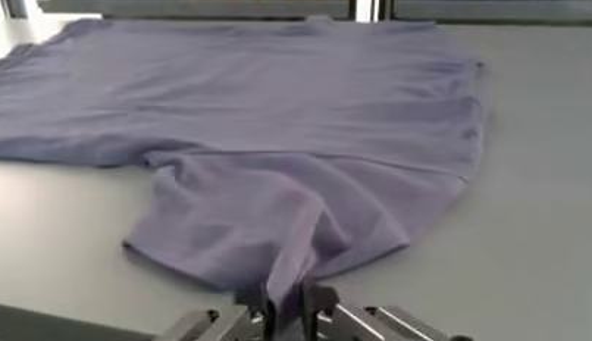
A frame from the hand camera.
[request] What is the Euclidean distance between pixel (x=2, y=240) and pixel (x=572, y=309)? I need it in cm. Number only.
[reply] 33.2
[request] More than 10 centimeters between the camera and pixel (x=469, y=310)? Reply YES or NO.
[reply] YES
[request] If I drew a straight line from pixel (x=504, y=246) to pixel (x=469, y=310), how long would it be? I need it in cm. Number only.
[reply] 6.2
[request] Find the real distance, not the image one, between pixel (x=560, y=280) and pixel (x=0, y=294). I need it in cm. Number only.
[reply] 30.5
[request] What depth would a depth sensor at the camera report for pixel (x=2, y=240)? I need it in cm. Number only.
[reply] 30.0
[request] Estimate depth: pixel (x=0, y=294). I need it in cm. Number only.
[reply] 25.8
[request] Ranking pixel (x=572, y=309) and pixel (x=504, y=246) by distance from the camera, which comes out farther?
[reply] pixel (x=504, y=246)
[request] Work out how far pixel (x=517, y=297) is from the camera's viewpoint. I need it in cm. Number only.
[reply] 25.3
